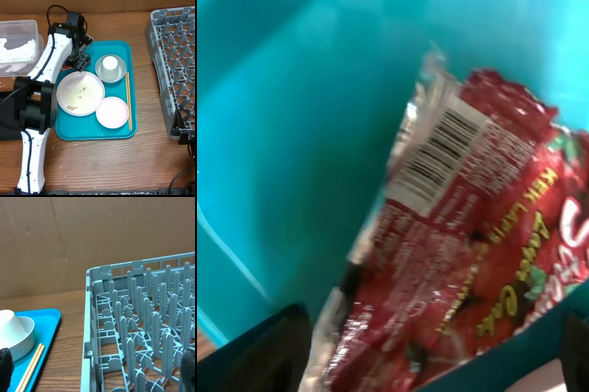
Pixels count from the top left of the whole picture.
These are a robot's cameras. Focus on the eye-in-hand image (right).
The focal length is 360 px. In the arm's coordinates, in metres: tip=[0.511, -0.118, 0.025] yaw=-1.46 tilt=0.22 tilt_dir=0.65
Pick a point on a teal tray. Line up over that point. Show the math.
Teal tray: pixel (229, 164)
Going straight down, the gripper lands at: (435, 314)
Offset right in the picture ≈ -0.071 m
Offset up in the picture ≈ 0.036 m
Picture right, in the arm's axes = (cos(yaw), sin(yaw)) = (cos(-1.46), sin(-1.46)) = (0.111, -0.994)
Picture up, in the arm's axes = (-sin(yaw), cos(yaw)) = (0.994, 0.111)
Move = offset right * picture right + offset up * picture up = -0.071 * (0.111, -0.994) + 0.036 * (0.994, 0.111) = (0.028, 0.075) m
New position = tip + move = (0.511, -0.118) + (0.028, 0.075) = (0.539, -0.043) m
Length of the move = sqrt(0.028^2 + 0.075^2) = 0.080 m
Lined up already (within 0.02 m)? 0.080 >= 0.02, so no
